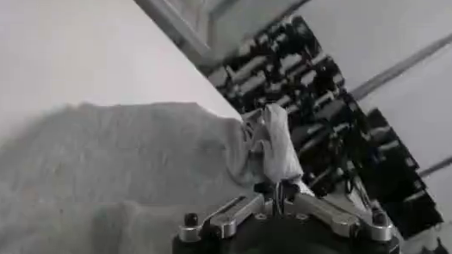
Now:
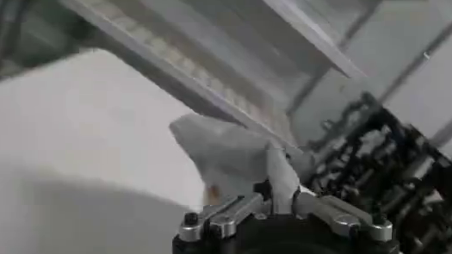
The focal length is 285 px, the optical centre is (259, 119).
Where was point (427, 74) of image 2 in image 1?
[362, 22]
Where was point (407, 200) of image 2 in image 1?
[312, 137]
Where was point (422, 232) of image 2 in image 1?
[320, 170]
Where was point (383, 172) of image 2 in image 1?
[297, 103]
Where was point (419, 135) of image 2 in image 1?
[338, 73]
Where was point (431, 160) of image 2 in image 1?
[343, 103]
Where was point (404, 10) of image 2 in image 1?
out of view
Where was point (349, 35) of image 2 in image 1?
out of view
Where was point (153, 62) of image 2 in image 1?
out of view
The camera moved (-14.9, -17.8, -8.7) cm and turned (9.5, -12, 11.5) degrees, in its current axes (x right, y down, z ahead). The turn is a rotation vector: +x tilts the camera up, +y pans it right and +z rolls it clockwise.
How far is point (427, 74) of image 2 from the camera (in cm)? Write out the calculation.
Same point in image 1: (362, 22)
Lens distortion: small
With the camera's turn undone = (362, 22) rotated by (-9.5, 12, -11.5) degrees = (410, 40)
Disparity in y = 40 − 74 = -34 px
Pixels from centre = 40 − 119 = -79 px
Depth = (focal length × move down − pixels from centre × move ahead) ÷ disparity = (285 × (-17.8) − (-79) × (-8.7)) ÷ (-34) = (-5073 − 687.3) ÷ (-34) = -5760.3 ÷ (-34) = 169.4 cm
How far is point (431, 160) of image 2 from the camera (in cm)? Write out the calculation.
Same point in image 1: (343, 103)
Lens distortion: small
With the camera's turn undone = (343, 103) rotated by (-9.5, 12, -11.5) degrees = (412, 127)
Disparity in y = 127 − 160 = -33 px
Pixels from centre = 127 − 119 = 8 px
Depth = (focal length × move down − pixels from centre × move ahead) ÷ disparity = (285 × (-17.8) − 8 × (-8.7)) ÷ (-33) = (-5073 − (-69.6)) ÷ (-33) = -5003.4 ÷ (-33) = 151.6 cm
